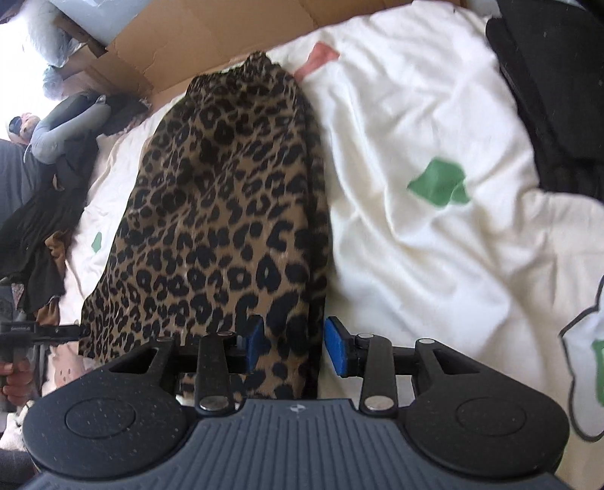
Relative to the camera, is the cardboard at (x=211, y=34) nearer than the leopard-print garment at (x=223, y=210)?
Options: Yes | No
No
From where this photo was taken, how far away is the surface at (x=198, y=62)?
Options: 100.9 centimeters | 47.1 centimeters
47.1 centimeters
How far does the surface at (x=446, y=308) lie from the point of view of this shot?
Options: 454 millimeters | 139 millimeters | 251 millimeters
139 millimeters
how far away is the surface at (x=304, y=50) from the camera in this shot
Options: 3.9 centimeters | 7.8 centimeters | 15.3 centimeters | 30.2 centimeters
30.2 centimeters
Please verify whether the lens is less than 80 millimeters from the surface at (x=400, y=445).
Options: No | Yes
Yes
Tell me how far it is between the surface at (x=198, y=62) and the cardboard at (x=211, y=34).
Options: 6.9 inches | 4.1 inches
4.1 inches
